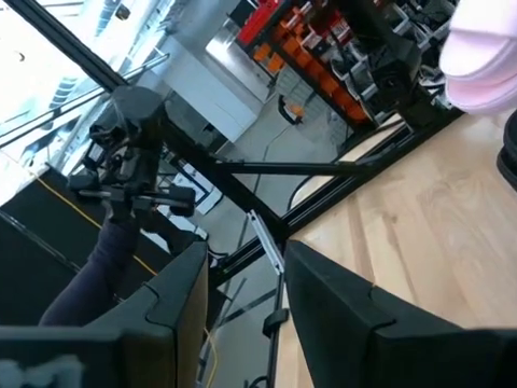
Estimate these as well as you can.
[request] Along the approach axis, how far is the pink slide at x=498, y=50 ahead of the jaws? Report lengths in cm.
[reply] Roughly 15 cm
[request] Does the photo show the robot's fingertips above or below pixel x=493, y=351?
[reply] Above
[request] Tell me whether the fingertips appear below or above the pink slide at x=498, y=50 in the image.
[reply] Below
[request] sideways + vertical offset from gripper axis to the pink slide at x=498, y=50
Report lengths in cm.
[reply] Right by 18 cm and up by 7 cm
